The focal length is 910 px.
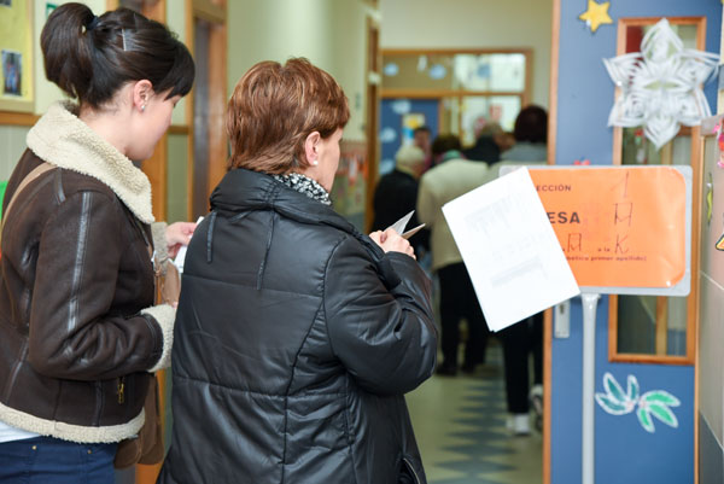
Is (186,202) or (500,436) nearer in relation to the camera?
(186,202)

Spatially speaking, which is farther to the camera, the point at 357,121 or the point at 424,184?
the point at 357,121

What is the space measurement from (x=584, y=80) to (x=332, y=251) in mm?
1788

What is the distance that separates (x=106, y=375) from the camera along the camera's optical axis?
1.73m

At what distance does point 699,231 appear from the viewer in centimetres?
288

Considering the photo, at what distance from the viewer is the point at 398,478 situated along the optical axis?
1.80 metres

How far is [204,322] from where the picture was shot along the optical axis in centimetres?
177

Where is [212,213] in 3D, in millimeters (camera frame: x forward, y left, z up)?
(1835, 301, 59)

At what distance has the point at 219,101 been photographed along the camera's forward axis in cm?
434

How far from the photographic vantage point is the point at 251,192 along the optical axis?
1702 millimetres

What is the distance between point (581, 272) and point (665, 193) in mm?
321

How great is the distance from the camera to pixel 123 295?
1785 mm

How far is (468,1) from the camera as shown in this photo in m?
11.8

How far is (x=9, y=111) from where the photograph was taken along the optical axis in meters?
2.48

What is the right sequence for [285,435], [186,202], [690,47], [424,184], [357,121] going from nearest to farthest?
1. [285,435]
2. [690,47]
3. [186,202]
4. [424,184]
5. [357,121]

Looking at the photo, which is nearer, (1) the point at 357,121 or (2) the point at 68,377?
(2) the point at 68,377

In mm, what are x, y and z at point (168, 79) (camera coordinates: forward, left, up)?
(1864, 398, 335)

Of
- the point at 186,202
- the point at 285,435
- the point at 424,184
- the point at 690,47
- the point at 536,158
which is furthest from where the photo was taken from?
the point at 424,184

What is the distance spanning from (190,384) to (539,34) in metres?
10.6

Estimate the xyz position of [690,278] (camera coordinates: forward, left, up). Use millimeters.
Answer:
(2740, -993, -109)

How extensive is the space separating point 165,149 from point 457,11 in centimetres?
902

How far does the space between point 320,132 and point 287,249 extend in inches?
9.8

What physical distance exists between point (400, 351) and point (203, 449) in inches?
17.7
